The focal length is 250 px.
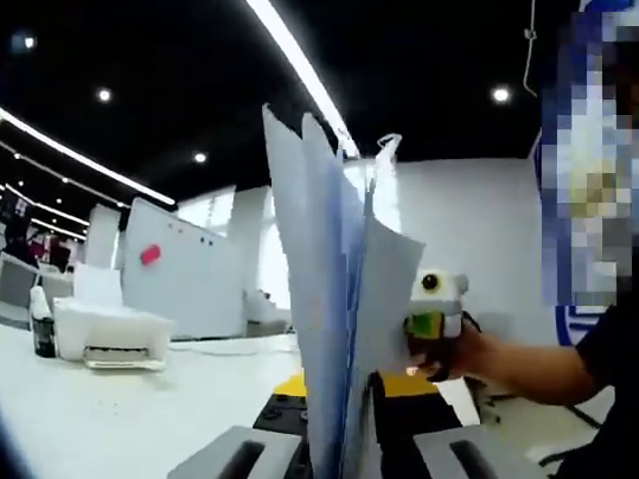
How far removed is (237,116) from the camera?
2596 mm

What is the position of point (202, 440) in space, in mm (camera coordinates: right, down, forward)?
(-194, 297, 258)

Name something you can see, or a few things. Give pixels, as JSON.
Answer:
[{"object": "nearby papers", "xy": [328, 325]}]

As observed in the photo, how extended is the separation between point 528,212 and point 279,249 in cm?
288.5

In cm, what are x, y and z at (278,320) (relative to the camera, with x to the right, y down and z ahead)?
(-46.7, 87.6, 261.3)

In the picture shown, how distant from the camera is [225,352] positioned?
93.9 centimetres

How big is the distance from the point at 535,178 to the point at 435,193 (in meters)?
1.239

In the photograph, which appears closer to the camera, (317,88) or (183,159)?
(317,88)

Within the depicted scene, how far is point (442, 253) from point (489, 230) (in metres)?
0.547

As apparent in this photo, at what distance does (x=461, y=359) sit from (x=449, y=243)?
224.1cm

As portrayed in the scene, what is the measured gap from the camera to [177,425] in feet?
0.929

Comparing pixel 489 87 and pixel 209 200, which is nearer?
pixel 489 87

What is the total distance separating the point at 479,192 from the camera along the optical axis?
2.210 metres

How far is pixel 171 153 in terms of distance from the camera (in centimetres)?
309.5

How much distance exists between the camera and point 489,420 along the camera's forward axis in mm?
1251

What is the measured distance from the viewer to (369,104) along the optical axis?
7.755 ft

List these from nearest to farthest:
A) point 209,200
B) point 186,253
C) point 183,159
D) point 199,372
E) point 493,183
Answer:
point 199,372 → point 186,253 → point 493,183 → point 183,159 → point 209,200

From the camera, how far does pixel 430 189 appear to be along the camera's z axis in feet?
8.095
